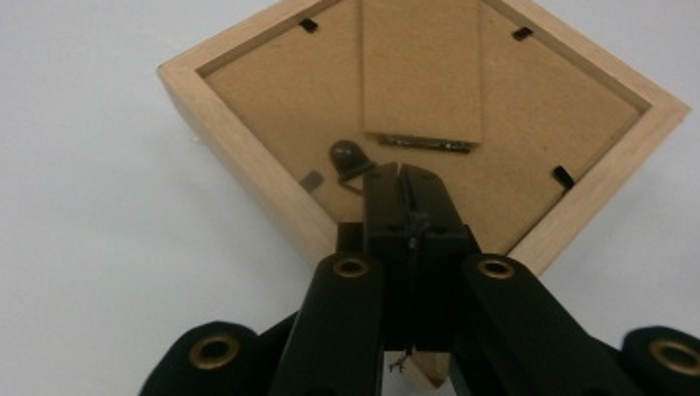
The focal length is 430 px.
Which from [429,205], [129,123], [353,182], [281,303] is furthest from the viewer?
[129,123]

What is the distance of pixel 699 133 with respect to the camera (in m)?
0.166

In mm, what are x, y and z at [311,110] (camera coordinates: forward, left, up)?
(120, 11, 25)

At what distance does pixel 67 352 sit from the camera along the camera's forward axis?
0.399 ft

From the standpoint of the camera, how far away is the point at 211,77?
12.6cm

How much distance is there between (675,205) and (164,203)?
0.180m

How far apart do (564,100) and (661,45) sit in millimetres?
105

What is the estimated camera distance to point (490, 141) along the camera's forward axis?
119 millimetres

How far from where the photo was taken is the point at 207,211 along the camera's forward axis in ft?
0.467

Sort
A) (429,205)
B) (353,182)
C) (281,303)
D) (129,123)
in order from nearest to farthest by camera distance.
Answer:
(429,205) → (353,182) → (281,303) → (129,123)

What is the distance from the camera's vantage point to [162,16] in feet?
0.595

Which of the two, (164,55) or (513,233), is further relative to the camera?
(164,55)

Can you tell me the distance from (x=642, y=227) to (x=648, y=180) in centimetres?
2.1

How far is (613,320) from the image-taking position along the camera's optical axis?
0.132m

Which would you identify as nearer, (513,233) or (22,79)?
(513,233)

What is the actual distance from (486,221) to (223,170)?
9.2cm

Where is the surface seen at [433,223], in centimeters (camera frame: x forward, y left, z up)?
(8.1, -1.6, -0.5)

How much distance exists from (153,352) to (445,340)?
0.087m

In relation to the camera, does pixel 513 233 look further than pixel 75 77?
No

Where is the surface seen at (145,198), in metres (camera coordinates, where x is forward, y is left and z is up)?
(0.143, 0.069, 0.000)

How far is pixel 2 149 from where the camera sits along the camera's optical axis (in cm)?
14.9

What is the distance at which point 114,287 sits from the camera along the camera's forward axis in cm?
13.0

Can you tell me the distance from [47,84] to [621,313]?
0.219m
